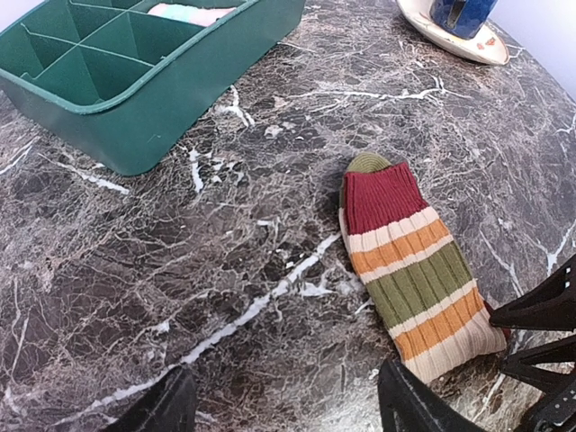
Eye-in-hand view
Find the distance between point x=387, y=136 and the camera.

Looks like 25.6 cm.

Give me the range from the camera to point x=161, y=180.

I'd say 21.6 cm.

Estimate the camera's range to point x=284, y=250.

Estimated at 20.1 cm.

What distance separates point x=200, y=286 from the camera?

18.5 cm.

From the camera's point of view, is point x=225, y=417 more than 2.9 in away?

Yes.

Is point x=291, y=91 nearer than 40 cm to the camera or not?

Yes.

